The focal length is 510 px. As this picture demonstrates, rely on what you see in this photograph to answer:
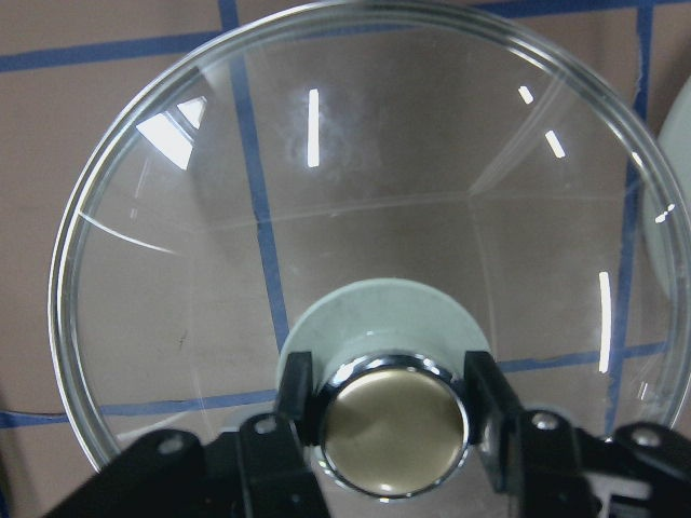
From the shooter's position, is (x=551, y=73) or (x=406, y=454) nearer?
(x=406, y=454)

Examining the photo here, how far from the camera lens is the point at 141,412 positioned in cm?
36.3

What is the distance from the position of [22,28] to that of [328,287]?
23.3 centimetres

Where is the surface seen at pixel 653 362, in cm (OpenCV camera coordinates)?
(22.1, 7.7, 37.2)

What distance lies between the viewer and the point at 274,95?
0.966 feet

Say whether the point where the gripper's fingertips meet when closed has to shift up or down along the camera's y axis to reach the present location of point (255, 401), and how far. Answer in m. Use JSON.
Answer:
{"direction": "down", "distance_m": 0.066}

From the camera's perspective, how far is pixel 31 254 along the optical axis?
0.32 meters

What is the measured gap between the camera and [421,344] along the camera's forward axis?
0.461 ft

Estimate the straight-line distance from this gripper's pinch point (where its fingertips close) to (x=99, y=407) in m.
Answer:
0.12

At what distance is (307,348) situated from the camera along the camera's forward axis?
0.15m

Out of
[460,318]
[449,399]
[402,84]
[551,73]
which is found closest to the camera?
[449,399]

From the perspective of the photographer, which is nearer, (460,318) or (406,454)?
(406,454)

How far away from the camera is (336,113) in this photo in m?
0.30

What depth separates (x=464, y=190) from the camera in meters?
0.32

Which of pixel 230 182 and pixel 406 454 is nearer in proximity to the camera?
pixel 406 454

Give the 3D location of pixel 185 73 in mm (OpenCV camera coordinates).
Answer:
(-56, -61, 168)

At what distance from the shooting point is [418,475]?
13.3cm

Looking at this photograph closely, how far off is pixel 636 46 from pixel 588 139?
58mm

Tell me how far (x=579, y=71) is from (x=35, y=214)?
1.031ft

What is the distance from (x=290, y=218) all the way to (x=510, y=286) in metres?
0.15

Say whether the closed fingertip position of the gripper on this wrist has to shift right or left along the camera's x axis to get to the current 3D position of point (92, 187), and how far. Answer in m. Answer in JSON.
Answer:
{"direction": "left", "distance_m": 0.102}

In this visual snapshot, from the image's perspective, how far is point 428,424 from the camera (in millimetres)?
131

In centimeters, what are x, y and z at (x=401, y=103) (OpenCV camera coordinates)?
(2.8, -9.1, 29.9)

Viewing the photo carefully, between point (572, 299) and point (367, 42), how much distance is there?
21.9 centimetres

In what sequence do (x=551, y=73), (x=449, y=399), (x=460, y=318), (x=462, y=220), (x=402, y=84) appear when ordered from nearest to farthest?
1. (x=449, y=399)
2. (x=460, y=318)
3. (x=551, y=73)
4. (x=402, y=84)
5. (x=462, y=220)

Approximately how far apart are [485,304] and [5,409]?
349mm

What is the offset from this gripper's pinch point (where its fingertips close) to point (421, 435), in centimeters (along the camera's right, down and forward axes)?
(0.6, 0.8, -2.7)
